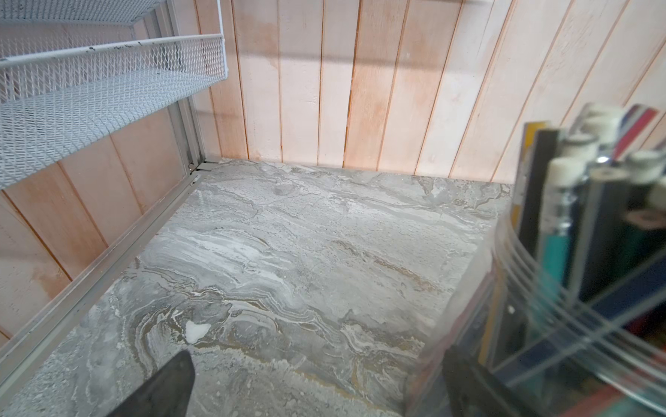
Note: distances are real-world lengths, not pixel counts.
distance from the spot at (x=361, y=30) to the spot at (x=530, y=188) is roughly 14.3in
The camera is separated from the spot at (x=186, y=14) by 14.0in.
The spot at (x=183, y=35) sits deeper in the scene than the spot at (x=108, y=54), by 8.4in.
In this image, the depth of the spot at (x=361, y=30) is roughly 14.2in.
Of the spot at (x=530, y=188) and the spot at (x=497, y=32), the one sitting further away is the spot at (x=497, y=32).
The spot at (x=183, y=35) and the spot at (x=464, y=17) sit about 15.7in from each other.
From where the picture was taken, the spot at (x=464, y=17) is about 13.9in away.
Between the spot at (x=497, y=32) and the spot at (x=108, y=54), the distance is 17.5in.
